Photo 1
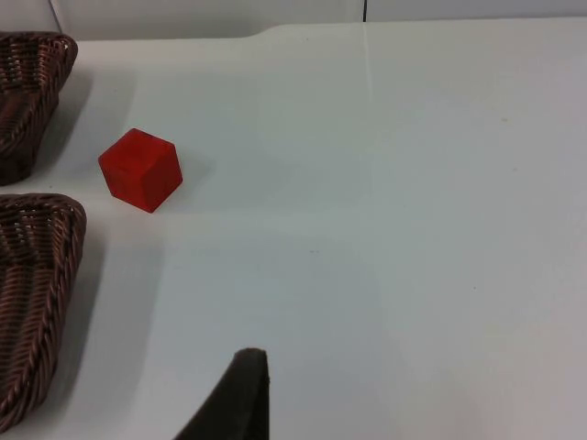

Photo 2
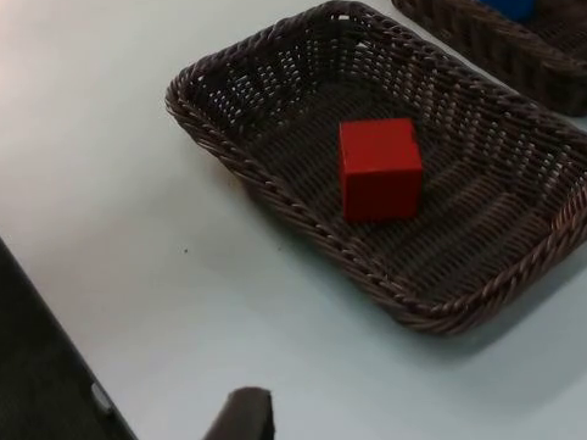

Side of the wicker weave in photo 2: right.
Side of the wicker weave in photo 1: left.
